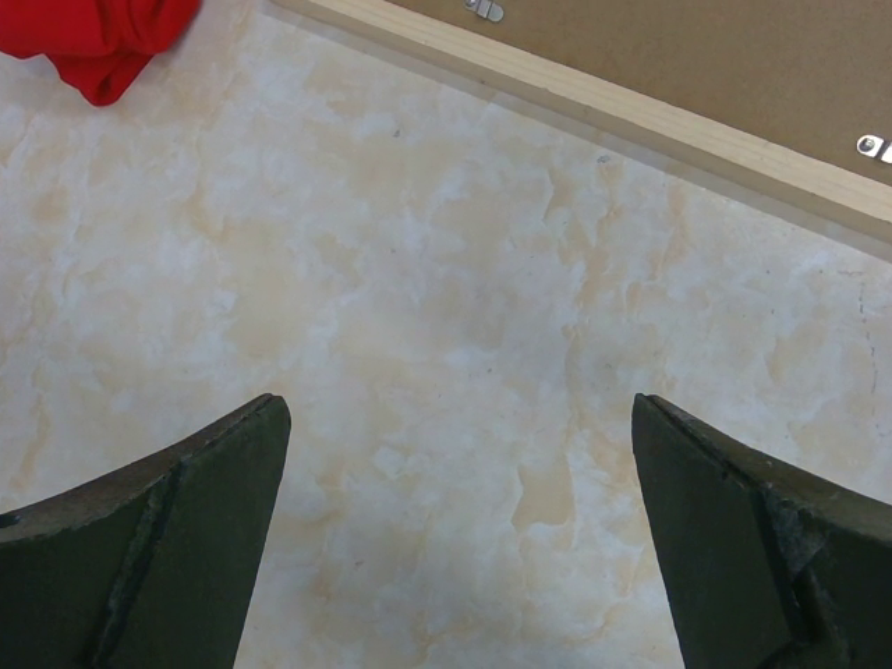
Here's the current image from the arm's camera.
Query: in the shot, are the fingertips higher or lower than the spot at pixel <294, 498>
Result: The fingertips are higher in the shot.
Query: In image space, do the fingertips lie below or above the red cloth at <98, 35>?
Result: The fingertips appear below the red cloth at <98, 35> in the image.
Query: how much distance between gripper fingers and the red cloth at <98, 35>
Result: 302 mm from the fingertips.
